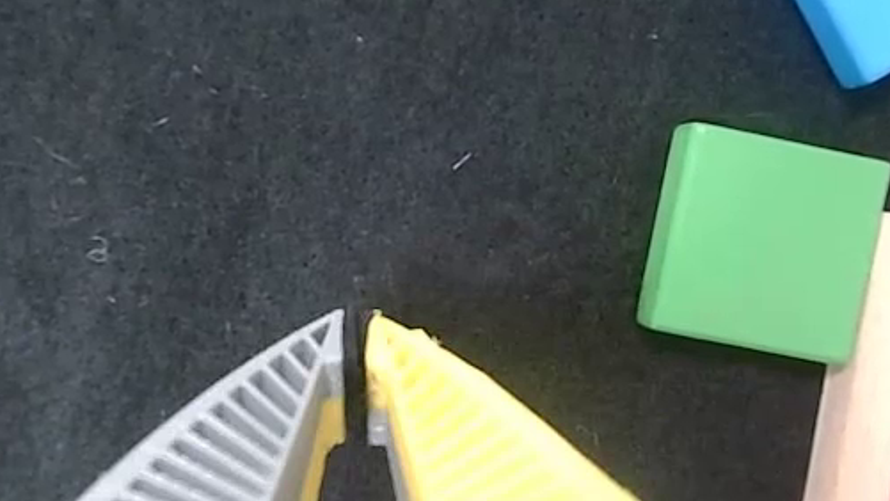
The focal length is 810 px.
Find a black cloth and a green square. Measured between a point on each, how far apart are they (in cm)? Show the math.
Black cloth: pixel (215, 73), depth ~ 14.2 cm
Green square: pixel (764, 231), depth ~ 13.6 cm
Gap in the image plane ~ 9.7 cm
Depth gap = 14.2 - 13.6 = 0.6 cm
Straight-line distance = sqrt(gap in the image plane**2 + depth gap**2) = sqrt(9.7**2 + 0.6**2) = 9.7 cm
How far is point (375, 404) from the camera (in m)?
0.121
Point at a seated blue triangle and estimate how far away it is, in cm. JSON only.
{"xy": [883, 0], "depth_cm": 13.8}
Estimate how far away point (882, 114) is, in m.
0.145
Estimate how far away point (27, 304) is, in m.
0.141
